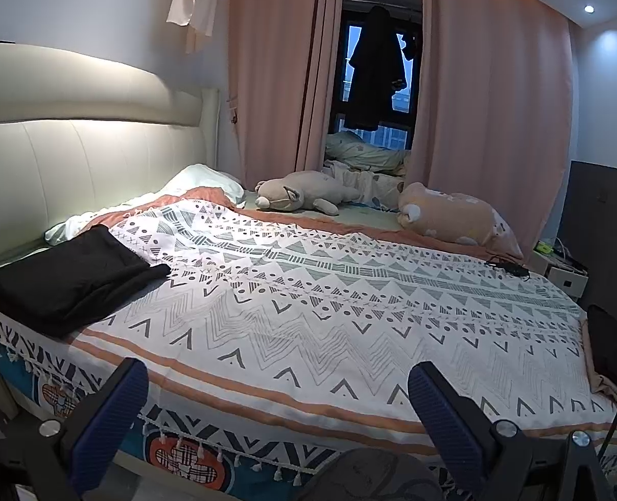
Please identify which of the headboard seen at 73,156 and the patterned bedspread seen at 329,314 is nearest the camera.
A) the patterned bedspread
B) the headboard
-> A
Say the depth of the folded black garment seen at 73,278.
A) 1599 mm
B) 472 mm
C) 1064 mm
D) 708 mm
-> B
Is the point at 62,92 nearer to the camera than the point at 276,75, or the other way round?
A) the point at 62,92
B) the point at 276,75
-> A
